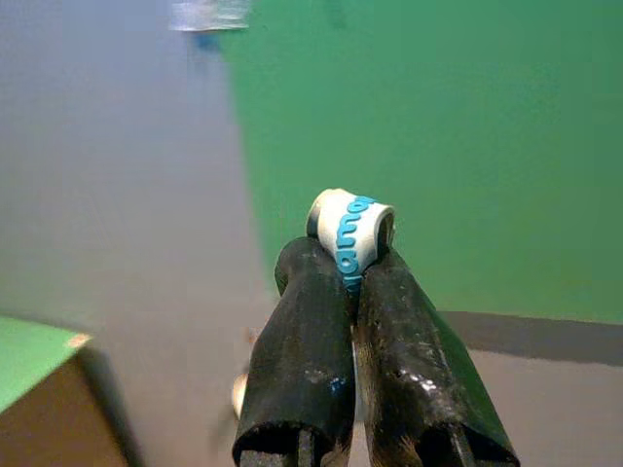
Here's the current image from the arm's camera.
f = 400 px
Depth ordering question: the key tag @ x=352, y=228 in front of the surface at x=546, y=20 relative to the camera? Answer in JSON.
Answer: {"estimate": true}
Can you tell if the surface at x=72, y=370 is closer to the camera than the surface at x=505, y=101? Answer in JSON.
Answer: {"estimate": false}
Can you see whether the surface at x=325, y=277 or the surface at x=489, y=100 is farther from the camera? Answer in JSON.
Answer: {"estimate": "surface at x=489, y=100"}
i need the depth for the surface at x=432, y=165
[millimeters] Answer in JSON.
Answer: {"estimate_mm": 306}
